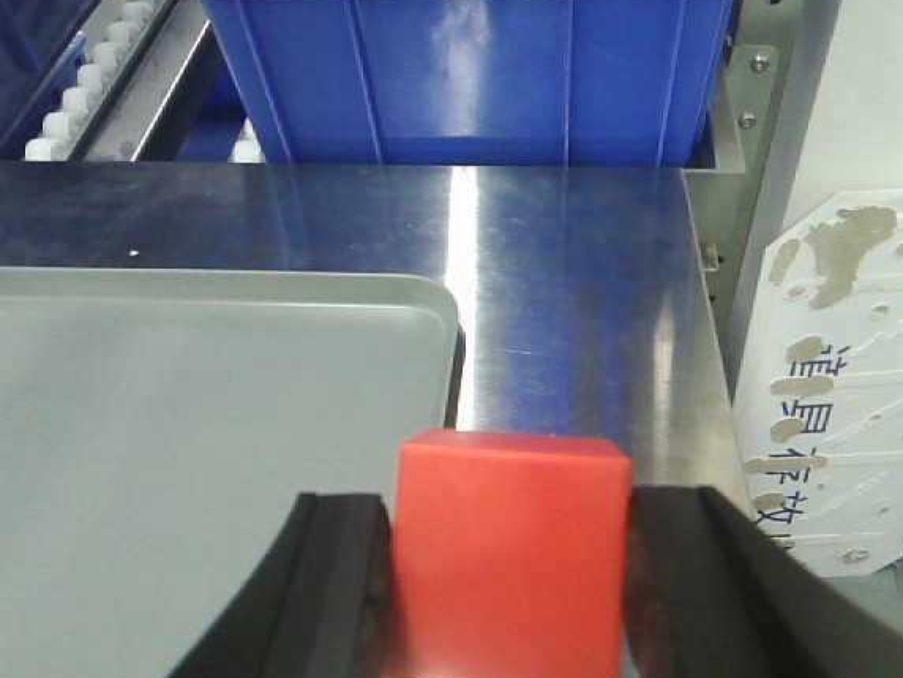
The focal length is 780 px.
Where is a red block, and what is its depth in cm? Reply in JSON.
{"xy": [510, 560], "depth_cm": 10.5}
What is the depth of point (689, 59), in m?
0.506
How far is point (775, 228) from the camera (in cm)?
82.8
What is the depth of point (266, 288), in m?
0.440
